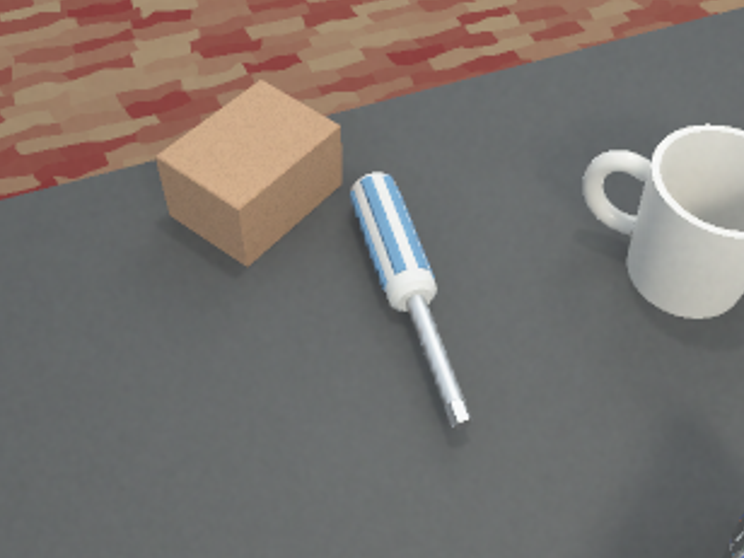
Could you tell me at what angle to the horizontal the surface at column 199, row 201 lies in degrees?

89°

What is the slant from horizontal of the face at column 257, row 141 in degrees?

0°

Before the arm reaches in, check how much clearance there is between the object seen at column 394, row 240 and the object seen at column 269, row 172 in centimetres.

1.4cm

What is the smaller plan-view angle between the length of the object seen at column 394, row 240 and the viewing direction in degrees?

17°

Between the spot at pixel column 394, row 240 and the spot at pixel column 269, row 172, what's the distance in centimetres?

6.6cm

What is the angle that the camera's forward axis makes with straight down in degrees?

37°

